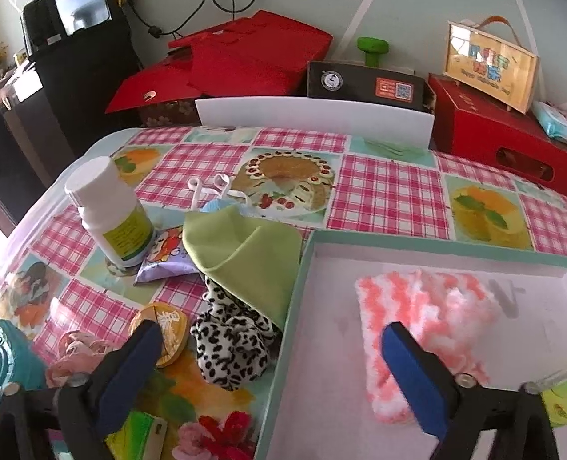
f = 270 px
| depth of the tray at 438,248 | 19.4 centimetres |
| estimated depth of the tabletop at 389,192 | 27.5 centimetres |
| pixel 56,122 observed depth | 47.1 centimetres |
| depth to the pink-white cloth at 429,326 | 11.1 centimetres |
